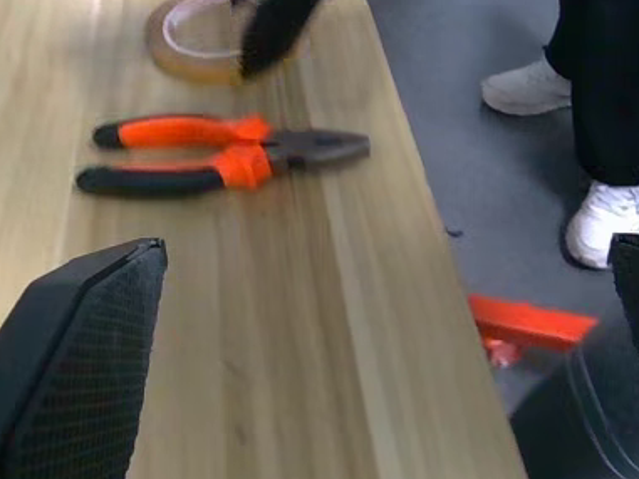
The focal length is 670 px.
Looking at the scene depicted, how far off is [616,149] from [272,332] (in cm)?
74.1

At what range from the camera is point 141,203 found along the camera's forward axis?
33.9 centimetres

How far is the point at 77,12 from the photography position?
457 mm

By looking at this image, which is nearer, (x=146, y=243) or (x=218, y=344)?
(x=146, y=243)

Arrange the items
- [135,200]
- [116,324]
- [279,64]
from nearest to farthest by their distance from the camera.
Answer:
[116,324] → [135,200] → [279,64]

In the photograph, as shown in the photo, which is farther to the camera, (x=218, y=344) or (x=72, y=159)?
(x=72, y=159)

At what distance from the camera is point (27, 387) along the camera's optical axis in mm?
64

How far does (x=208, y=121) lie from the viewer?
1.144 ft

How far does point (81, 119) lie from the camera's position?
0.385m

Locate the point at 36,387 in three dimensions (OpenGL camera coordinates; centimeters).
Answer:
(-2.7, -1.4, -6.4)

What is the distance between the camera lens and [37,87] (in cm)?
40.8

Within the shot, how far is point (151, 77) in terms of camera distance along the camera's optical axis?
403 mm

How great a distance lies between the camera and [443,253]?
29.9 cm

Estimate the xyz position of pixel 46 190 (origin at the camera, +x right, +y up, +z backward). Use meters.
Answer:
(-0.145, 0.026, -0.352)

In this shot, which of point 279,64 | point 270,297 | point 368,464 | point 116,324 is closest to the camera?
point 116,324

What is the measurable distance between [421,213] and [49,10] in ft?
1.048

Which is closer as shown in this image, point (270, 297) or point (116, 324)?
point (116, 324)

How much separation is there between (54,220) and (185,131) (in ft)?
0.264

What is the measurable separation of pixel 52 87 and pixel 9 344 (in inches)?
14.84

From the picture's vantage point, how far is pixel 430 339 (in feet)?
0.904

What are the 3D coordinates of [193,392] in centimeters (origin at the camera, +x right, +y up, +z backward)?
(-5.1, -6.2, -27.5)

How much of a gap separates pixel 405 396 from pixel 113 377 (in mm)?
197

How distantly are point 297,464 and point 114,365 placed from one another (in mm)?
187
